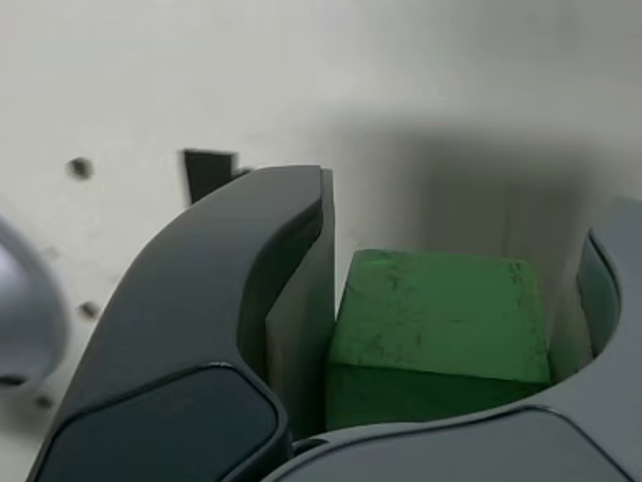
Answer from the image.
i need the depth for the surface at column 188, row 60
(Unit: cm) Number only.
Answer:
20.5
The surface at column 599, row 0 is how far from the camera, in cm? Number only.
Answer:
17.4
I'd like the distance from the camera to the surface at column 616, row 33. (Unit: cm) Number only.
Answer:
17.7
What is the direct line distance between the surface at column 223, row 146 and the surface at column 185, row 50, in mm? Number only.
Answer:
33
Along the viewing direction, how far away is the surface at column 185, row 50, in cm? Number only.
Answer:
20.3
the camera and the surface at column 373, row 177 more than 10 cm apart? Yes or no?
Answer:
Yes
